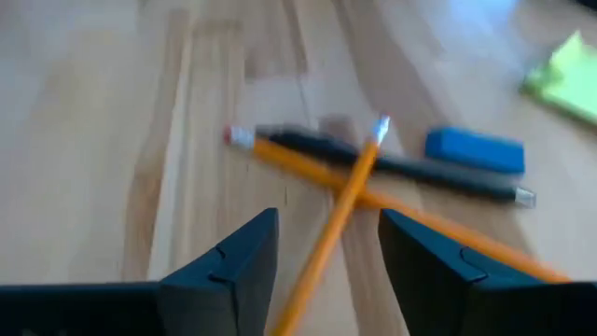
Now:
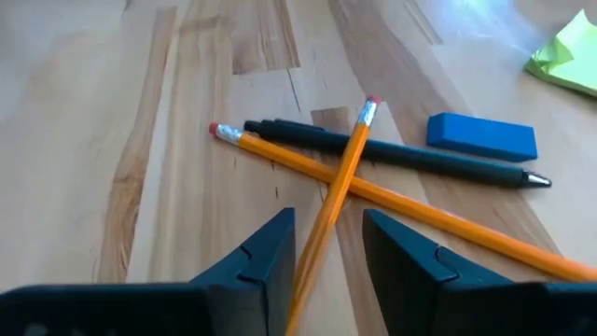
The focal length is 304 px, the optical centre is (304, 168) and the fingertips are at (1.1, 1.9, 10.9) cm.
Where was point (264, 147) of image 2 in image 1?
[275, 153]
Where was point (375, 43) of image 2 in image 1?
[380, 53]
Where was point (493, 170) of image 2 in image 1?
[486, 183]
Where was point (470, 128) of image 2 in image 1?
[467, 142]
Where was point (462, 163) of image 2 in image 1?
[458, 176]
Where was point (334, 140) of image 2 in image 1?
[343, 150]
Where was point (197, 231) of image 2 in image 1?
[212, 232]
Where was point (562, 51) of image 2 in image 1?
[554, 70]
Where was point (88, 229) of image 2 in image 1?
[111, 225]
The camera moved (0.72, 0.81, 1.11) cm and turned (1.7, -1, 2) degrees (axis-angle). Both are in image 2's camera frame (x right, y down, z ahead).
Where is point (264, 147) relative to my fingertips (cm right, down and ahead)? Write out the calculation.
Same point in image 1: (275, 153)
Lens distortion: small
With the camera's turn undone = (275, 153) rotated by (-1.7, 1, -2) degrees = (280, 163)
Shift in x = 280 − 264 = 16 px
Pixels from centre = 280 − 304 = -24 px
Depth = (focal length × move right − pixels from centre × move ahead) ÷ shift = (304 × 0.72 − (-24) × 1.11) ÷ 16 = (218.88 − (-26.64)) ÷ 16 = 245.52 ÷ 16 = 15.3 cm
Right of the camera = (x − centre x) × depth ÷ focal length = (264 − 304) × 15.3 ÷ 304 = -2.0 cm
Down from the camera = (y − centre y) × depth ÷ focal length = (147 − 168) × 15.3 ÷ 304 = -1.1 cm
Offset = (right, down, depth) − fingertips = (-2.0, -1.1, 15.3) − (1.1, 1.9, 10.9) = (-3.1, -3.0, 4.4) cm
Would closing now pinch that exact spot? no
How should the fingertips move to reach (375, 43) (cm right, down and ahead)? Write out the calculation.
Same point in image 1: (380, 53)
Lens distortion: small
With the camera's turn undone = (380, 53) rotated by (-1.7, 1, -2) degrees = (381, 60)
Shift in y = 60 − 43 = 17 px
Pixels from centre = 60 − 168 = -108 px
Depth = (focal length × move down − pixels from centre × move ahead) ÷ shift = (304 × 0.81 − (-108) × 1.11) ÷ 17 = (246.24 − (-119.88)) ÷ 17 = 366.12 ÷ 17 = 21.5 cm
Right of the camera = (x − centre x) × depth ÷ focal length = (375 − 304) × 21.5 ÷ 304 = 5.0 cm
Down from the camera = (y − centre y) × depth ÷ focal length = (43 − 168) × 21.5 ÷ 304 = -8.8 cm
Offset = (right, down, depth) − fingertips = (5.0, -8.8, 21.5) − (1.1, 1.9, 10.9) = (3.9, -10.7, 10.6) cm
Would closing now pinch that exact spot? no
